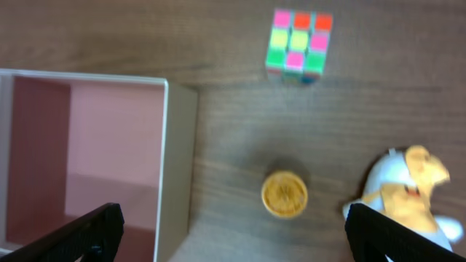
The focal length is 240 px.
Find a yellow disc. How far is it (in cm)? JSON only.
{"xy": [283, 194], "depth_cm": 26.4}
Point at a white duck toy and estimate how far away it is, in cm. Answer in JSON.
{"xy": [408, 193], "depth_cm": 21.9}
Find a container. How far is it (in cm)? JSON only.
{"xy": [177, 152], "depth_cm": 24.6}
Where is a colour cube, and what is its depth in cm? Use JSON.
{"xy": [295, 44], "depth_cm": 22.5}
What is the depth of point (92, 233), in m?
0.08
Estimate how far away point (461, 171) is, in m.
0.25
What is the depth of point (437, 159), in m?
0.26
